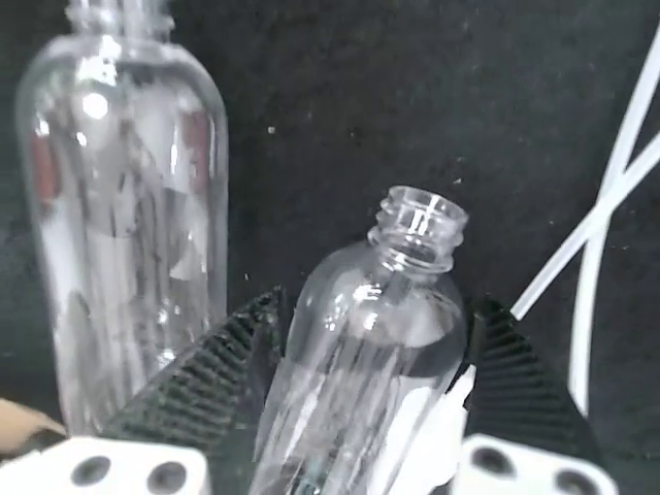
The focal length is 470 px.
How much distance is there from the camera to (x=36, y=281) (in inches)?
5.64

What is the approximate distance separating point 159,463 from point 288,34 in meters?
0.09

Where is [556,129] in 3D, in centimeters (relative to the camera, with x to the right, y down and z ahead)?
(5.6, -2.7, 11.3)

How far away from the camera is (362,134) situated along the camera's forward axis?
4.58 inches

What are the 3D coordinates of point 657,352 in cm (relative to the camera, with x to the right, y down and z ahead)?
(9.6, 3.2, 13.5)

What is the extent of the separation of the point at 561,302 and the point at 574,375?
0.086 ft

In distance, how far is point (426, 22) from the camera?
0.346 feet

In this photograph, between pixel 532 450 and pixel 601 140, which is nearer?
pixel 532 450

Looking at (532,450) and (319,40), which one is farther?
(319,40)

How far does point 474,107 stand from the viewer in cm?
11.2

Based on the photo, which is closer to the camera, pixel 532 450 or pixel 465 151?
pixel 532 450

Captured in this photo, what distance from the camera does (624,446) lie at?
15.1 cm

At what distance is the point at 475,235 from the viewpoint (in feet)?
0.41

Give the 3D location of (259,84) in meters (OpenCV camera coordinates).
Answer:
(-0.016, -0.038, 0.113)

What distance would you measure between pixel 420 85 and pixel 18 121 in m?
0.10

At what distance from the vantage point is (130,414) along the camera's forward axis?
0.296ft

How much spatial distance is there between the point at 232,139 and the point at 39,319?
0.290ft

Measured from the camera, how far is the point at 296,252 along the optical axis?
5.15 inches

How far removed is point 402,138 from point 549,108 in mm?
34

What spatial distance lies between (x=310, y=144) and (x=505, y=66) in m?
0.05

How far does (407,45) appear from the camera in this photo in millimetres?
108

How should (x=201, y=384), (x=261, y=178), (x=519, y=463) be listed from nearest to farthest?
1. (x=519, y=463)
2. (x=201, y=384)
3. (x=261, y=178)

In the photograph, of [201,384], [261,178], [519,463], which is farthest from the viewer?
[261,178]
